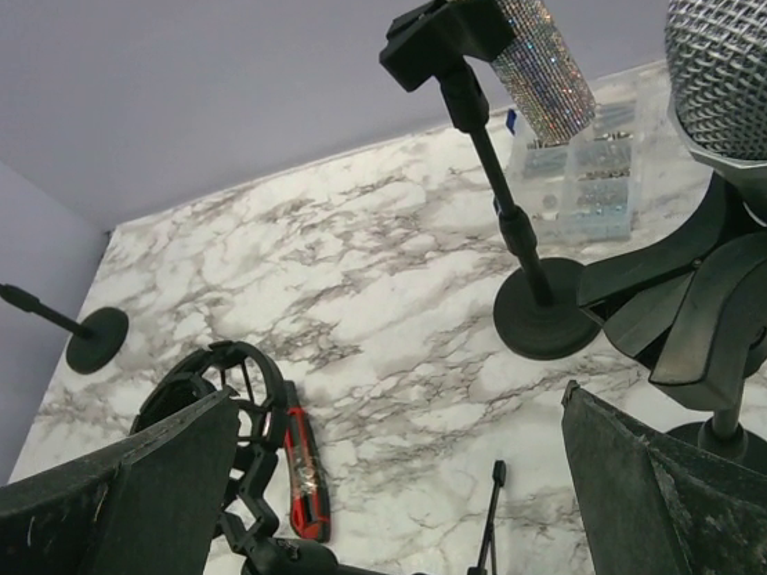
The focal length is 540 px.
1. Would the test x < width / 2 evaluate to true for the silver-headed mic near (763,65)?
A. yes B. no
B
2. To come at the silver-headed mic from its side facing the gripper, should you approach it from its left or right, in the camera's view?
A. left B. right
A
